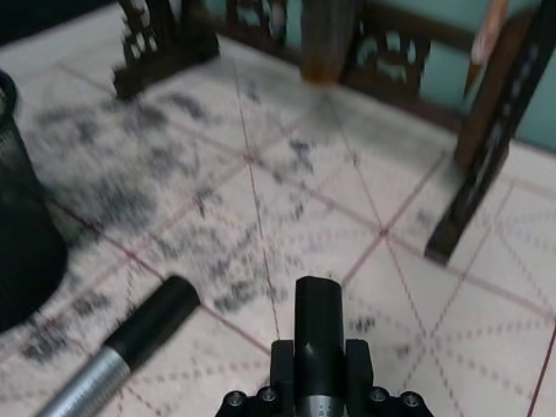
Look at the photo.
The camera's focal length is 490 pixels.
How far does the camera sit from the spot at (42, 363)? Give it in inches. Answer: 8.4 inches
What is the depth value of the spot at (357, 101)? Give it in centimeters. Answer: 37.3 centimeters
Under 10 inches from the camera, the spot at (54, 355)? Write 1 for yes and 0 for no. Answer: 1
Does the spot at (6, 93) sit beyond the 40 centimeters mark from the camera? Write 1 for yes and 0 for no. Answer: 0
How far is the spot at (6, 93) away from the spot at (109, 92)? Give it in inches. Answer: 7.1 inches
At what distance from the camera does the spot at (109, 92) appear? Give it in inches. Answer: 14.4 inches
